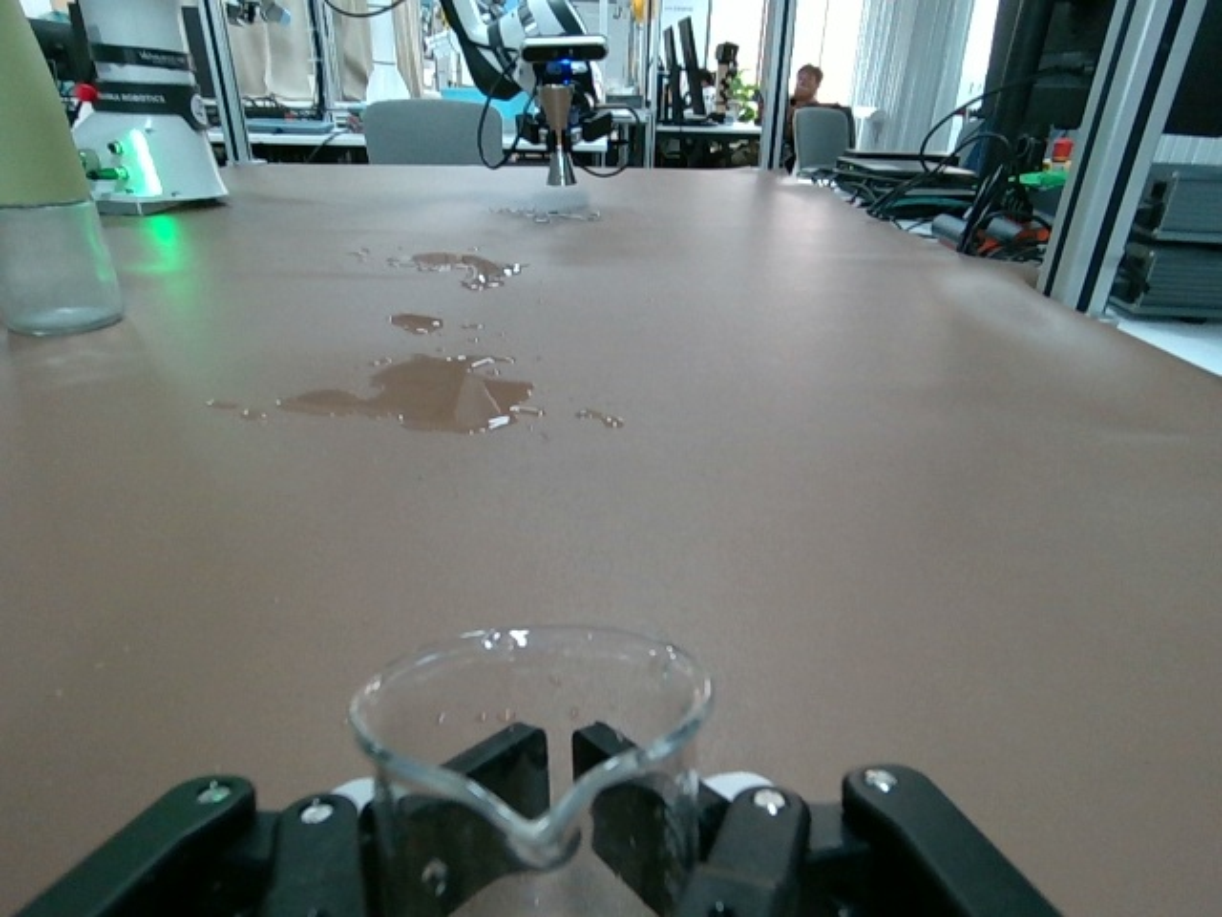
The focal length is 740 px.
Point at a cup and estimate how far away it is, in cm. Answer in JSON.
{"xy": [531, 749], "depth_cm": 13.9}
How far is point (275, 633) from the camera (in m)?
0.24
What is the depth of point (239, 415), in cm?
38.9
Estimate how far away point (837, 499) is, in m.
0.32
